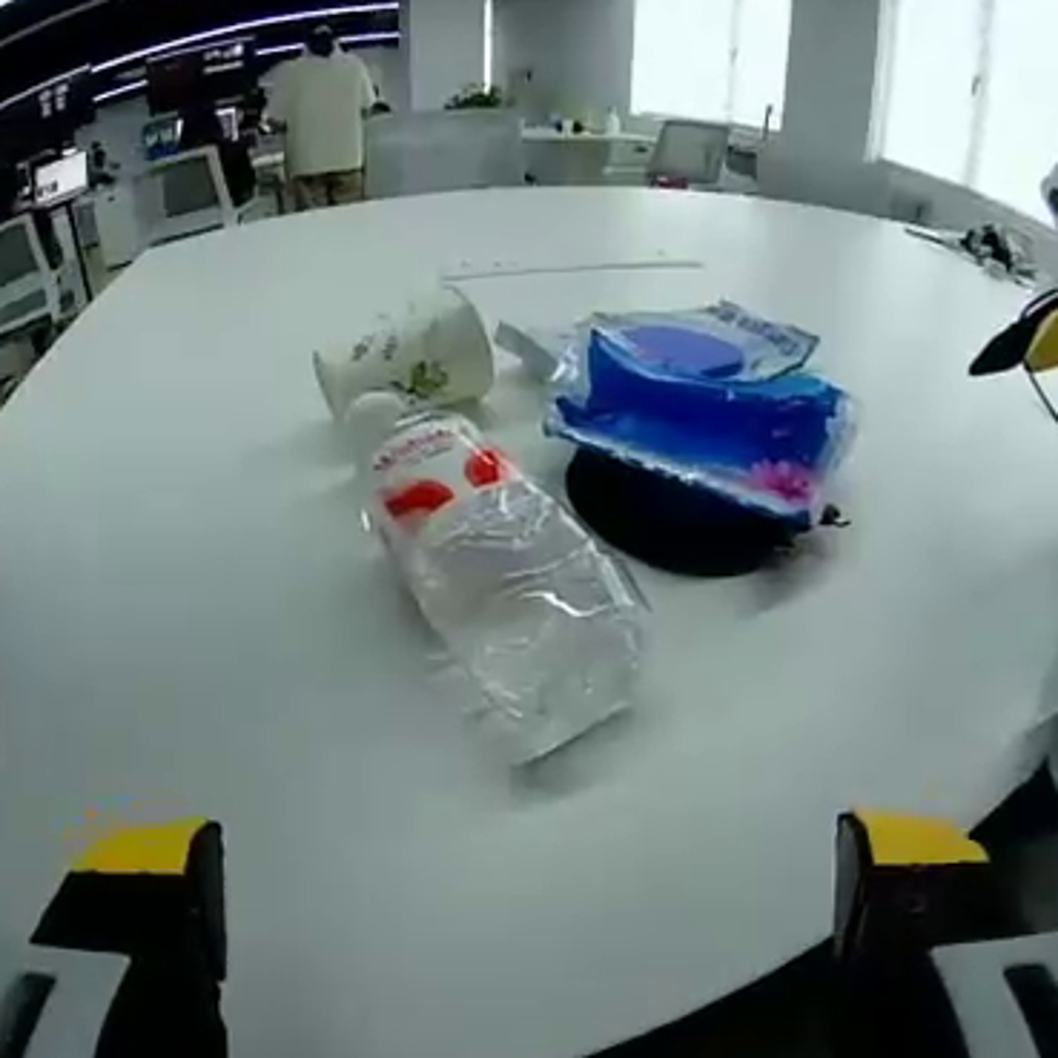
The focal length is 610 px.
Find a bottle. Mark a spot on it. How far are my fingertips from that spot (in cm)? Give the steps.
Where the fingertips would meet: pixel (519, 790), depth ≈ 12.4 cm
Bottle: pixel (540, 615), depth ≈ 17.9 cm
Forward = object depth − fingertip depth = 17.9 − 12.4 = 5.5 cm
Right of the fingertips ≈ 0.5 cm
Down from the fingertips ≈ -3.3 cm
Straight-line distance = √(forward² + right² + down²) = √(5.5² + 0.5² + (-3.3)²) = 6.4 cm
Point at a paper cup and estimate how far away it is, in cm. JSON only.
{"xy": [425, 351], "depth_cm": 28.9}
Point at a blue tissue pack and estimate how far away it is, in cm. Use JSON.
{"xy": [703, 399], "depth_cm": 26.3}
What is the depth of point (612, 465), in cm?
29.3
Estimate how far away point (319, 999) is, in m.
0.12
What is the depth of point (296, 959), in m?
0.13
